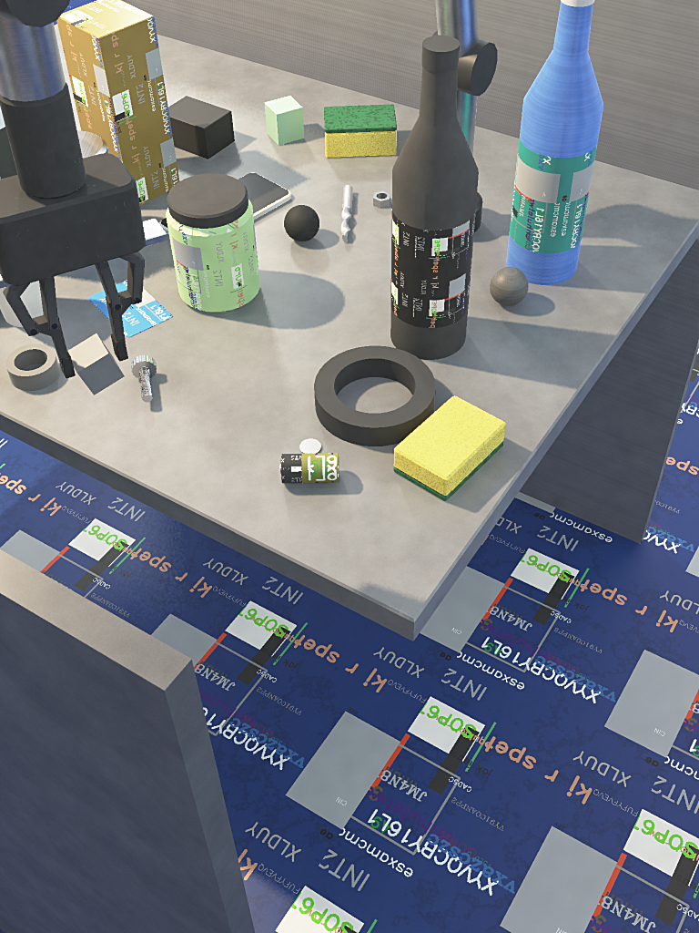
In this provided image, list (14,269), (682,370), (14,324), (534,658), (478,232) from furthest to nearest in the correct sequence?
1. (534,658)
2. (682,370)
3. (478,232)
4. (14,324)
5. (14,269)

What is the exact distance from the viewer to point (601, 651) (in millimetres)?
1642

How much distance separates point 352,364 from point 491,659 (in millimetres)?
777

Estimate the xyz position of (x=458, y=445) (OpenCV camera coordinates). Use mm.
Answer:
(94, -18, 914)

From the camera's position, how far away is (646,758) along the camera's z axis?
4.971ft

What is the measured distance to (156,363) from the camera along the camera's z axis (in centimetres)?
102.4

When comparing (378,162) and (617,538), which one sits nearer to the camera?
(378,162)

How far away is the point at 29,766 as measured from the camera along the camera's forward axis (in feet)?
2.352

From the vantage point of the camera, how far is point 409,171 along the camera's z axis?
90.5cm

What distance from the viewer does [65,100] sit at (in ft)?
2.103

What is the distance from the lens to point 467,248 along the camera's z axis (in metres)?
0.961

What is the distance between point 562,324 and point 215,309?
355 mm

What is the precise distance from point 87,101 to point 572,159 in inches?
21.29

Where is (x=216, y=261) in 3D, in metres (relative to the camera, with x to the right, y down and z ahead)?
(-0.132, -0.203, 1.042)

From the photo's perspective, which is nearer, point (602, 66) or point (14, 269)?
point (14, 269)

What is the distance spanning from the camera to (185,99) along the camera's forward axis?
1.326 meters

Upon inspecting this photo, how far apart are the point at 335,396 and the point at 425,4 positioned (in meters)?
0.677
